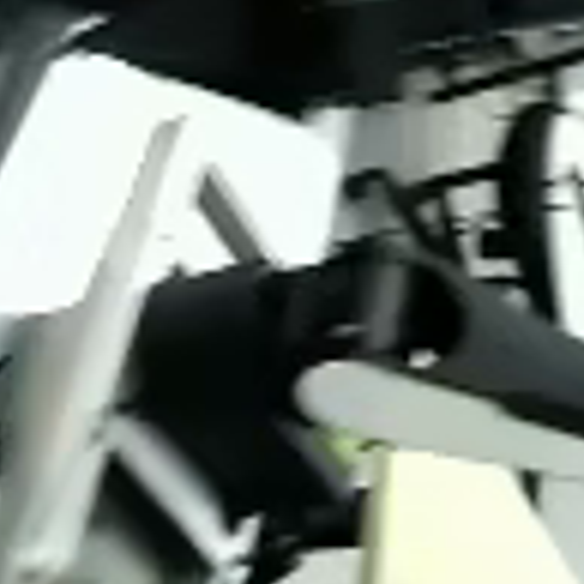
<question>What's the camera depth reading for pixel (x=255, y=472)? Give it in centimeters. No need to be exact.</question>
<answer>about 75 cm</answer>
<question>Find the distance between pixel (x=304, y=201) and pixel (x=346, y=430). Give it in centimeters. No need to be exact.</question>
<answer>about 33 cm</answer>
<question>What's the spatial distance between pixel (x=292, y=340) and pixel (x=255, y=472)? Give it in centimeters. No need to be exact.</question>
<answer>about 9 cm</answer>
<question>I need the actual distance from pixel (x=21, y=328) to pixel (x=153, y=177), not the on-screen one. Give it in centimeters. No need to be exact.</question>
<answer>about 16 cm</answer>
